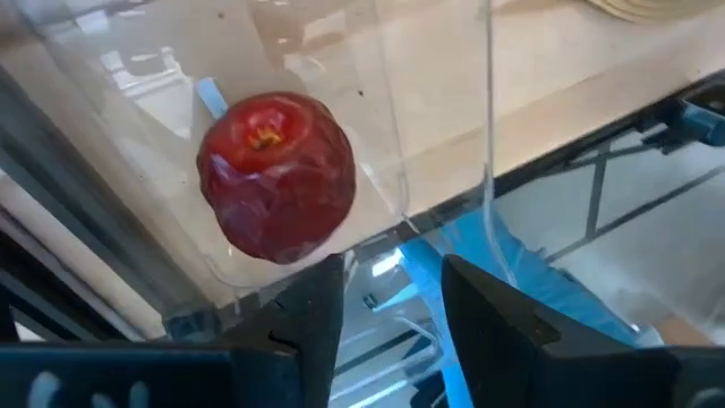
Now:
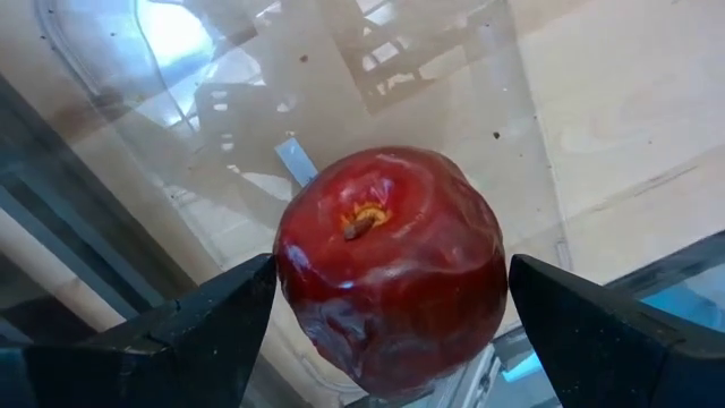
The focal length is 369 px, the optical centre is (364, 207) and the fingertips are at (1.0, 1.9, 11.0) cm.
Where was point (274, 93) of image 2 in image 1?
[195, 42]
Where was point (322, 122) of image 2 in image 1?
[233, 69]
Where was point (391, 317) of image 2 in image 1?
[283, 195]
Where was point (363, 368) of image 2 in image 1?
[263, 229]
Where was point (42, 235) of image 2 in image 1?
out of view
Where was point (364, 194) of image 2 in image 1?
[265, 123]
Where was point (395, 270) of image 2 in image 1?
[286, 168]
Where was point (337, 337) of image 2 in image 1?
[246, 210]
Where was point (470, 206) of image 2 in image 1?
[334, 135]
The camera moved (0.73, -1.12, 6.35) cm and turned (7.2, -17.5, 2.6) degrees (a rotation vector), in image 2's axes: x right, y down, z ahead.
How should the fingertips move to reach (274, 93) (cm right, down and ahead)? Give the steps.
Same point in image 1: (195, 42)
Lens distortion: small
Without the rotation = (195, 42) rotated by (-7.2, 17.5, -2.6) degrees = (317, 111)
Parallax in x = 317 − 274 = 43 px
Pixels from centre = 317 − 364 = -47 px
Depth = (focal length × move right − pixels from centre × move ahead) ÷ parallax = (369 × 0.73 − (-47) × 6.35) ÷ 43 = (269.37 − (-298.45)) ÷ 43 = 567.82 ÷ 43 = 13.2 cm
Right of the camera = (x − centre x) × depth ÷ focal length = (274 − 364) × 13.2 ÷ 369 = -3.2 cm
Down from the camera = (y − centre y) × depth ÷ focal length = (93 − 207) × 13.2 ÷ 369 = -4.1 cm
Offset = (right, down, depth) − fingertips = (-3.2, -4.1, 13.2) − (1.0, 1.9, 11.0) = (-4.2, -6.0, 2.2) cm
If I closed now, would that point be between the fingertips? no
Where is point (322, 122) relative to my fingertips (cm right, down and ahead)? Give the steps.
Same point in image 1: (233, 69)
Lens distortion: small
Without the rotation = (233, 69) rotated by (-7.2, 17.5, -2.6) degrees = (349, 129)
Parallax in x = 349 − 322 = 27 px
Pixels from centre = 349 − 364 = -15 px
Depth = (focal length × move right − pixels from centre × move ahead) ÷ parallax = (369 × 0.73 − (-15) × 6.35) ÷ 27 = (269.37 − (-95.25)) ÷ 27 = 364.62 ÷ 27 = 13.5 cm
Right of the camera = (x − centre x) × depth ÷ focal length = (322 − 364) × 13.5 ÷ 369 = -1.5 cm
Down from the camera = (y − centre y) × depth ÷ focal length = (122 − 207) × 13.5 ÷ 369 = -3.1 cm
Offset = (right, down, depth) − fingertips = (-1.5, -3.1, 13.5) − (1.0, 1.9, 11.0) = (-2.5, -5.0, 2.5) cm
If I closed now, would that point be between the fingertips? no
